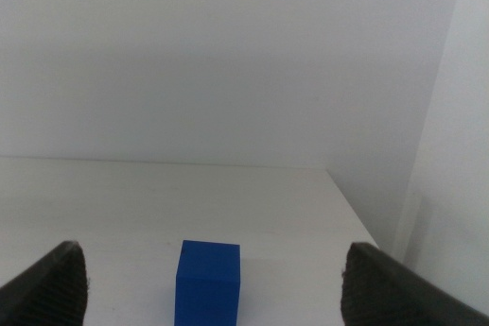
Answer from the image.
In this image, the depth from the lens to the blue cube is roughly 327 mm.
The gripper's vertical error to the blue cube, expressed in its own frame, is 126 mm down.
